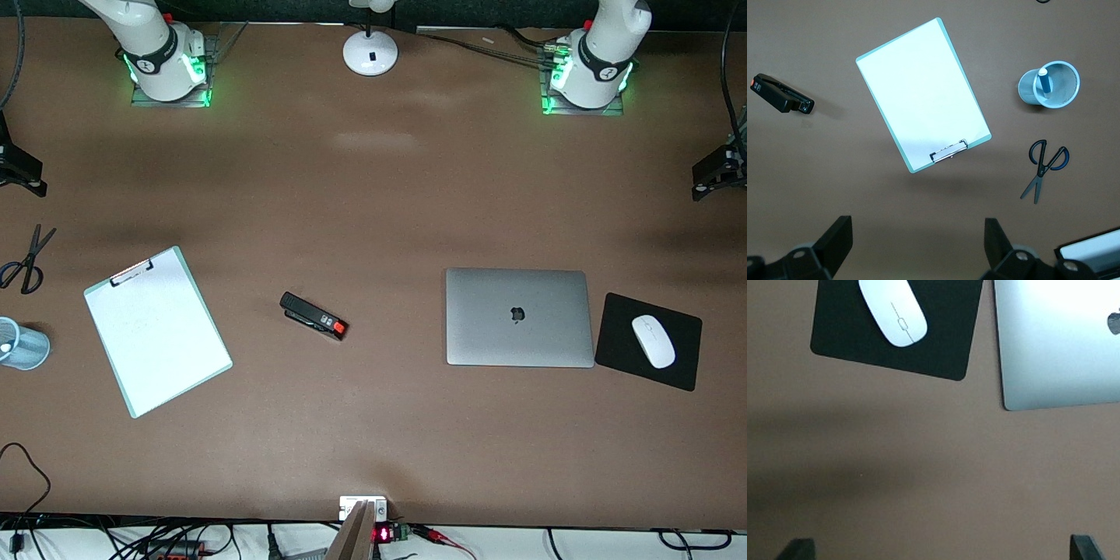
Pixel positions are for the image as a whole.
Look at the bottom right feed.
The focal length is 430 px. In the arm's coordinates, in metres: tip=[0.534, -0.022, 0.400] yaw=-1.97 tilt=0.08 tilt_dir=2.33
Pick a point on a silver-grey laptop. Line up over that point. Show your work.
Silver-grey laptop: at (1119, 317)
Spot straight below the gripper: (974, 382)
Error right in the image ≈ 0.185 m
Error up in the image ≈ 0.080 m
Image right, in the arm's axes = (cos(yaw), sin(yaw)) = (cos(-1.97), sin(-1.97)) = (-0.389, -0.921)
Image up, in the arm's axes = (-sin(yaw), cos(yaw)) = (0.921, -0.389)
Move = error right * image right + error up * image up = 0.185 * (-0.389, -0.921) + 0.080 * (0.921, -0.389) = (0.002, -0.202) m
New position = tip + move = (0.534, -0.022) + (0.002, -0.202) = (0.536, -0.224) m
Distance to move = sqrt(0.002^2 + (-0.202)^2) = 0.202 m
Lined up already (within 0.02 m)? 0.202 >= 0.02, so no
